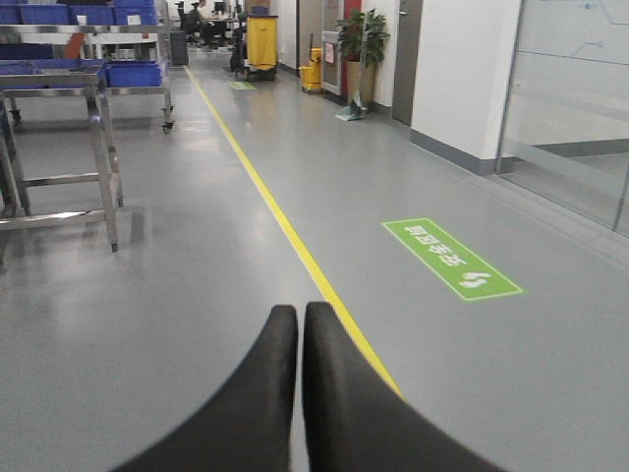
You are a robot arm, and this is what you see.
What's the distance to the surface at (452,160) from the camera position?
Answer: 350 cm
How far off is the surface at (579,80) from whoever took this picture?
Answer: 261 cm
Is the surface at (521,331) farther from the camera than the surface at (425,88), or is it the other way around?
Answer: the surface at (425,88)
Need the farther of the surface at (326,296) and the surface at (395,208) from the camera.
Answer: the surface at (395,208)
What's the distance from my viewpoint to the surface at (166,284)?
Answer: 191 cm
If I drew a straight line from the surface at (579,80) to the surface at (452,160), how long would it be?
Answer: 103 cm
